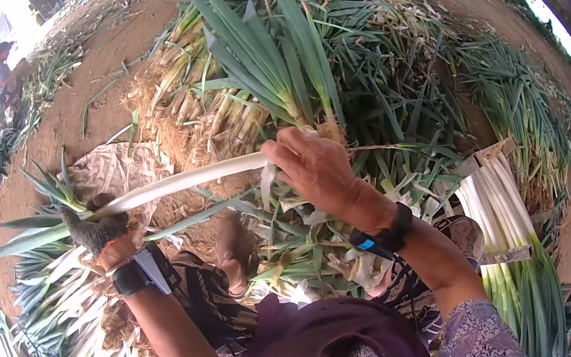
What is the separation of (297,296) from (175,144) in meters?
0.62

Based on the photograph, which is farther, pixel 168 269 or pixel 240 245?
pixel 240 245

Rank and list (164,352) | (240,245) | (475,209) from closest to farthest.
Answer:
(164,352)
(475,209)
(240,245)

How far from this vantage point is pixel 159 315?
236 mm

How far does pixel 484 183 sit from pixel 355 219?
0.56m

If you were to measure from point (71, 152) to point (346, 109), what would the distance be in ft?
4.77

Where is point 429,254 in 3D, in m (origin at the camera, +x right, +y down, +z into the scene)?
(0.181, 0.088, 0.241)

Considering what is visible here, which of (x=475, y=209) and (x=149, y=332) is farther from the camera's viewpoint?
(x=475, y=209)

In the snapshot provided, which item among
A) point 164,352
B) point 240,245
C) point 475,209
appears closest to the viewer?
point 164,352

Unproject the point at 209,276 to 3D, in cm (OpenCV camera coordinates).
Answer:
(-13.6, 17.6, 38.3)

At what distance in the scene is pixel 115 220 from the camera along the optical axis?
0.26 metres

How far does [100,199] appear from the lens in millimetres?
255

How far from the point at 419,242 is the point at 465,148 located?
0.81m

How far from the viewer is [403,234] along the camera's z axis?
0.838ft

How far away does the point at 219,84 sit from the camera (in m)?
0.64

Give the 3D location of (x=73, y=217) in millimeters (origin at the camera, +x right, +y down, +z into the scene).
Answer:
(-299, 49, 228)

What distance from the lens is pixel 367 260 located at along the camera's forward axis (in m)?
0.55

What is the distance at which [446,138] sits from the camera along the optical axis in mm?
767

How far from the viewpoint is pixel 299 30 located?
537mm

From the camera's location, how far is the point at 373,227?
0.27 meters

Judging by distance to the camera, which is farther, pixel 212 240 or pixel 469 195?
pixel 212 240

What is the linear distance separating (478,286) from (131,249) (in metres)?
0.46

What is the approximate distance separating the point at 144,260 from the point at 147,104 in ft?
2.20
